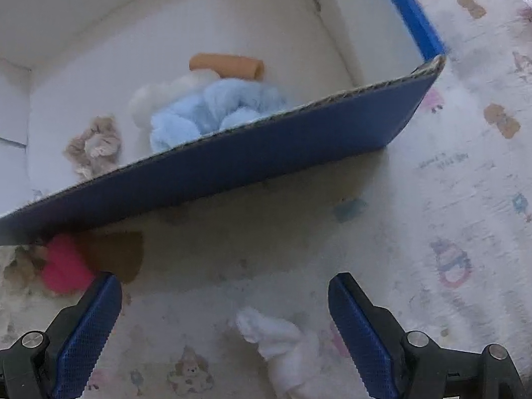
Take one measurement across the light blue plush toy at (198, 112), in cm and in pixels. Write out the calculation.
Real size: about 7.9 cm
Endpoints: (151, 128), (276, 88)
Apparent size = sqrt((276 - 151)^2 + (128 - 88)^2) = 131 px
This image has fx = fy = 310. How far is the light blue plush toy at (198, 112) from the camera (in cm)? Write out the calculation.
Depth = focal length * real size / apparent size = 310 * 7.9 / 131 = 18.7 cm
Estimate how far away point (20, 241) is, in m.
0.230
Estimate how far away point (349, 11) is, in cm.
13.0
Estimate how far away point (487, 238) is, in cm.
12.7
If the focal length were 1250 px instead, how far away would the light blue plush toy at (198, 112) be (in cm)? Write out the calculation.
Depth = focal length * real size / apparent size = 1250 * 7.9 / 131 = 75.4 cm
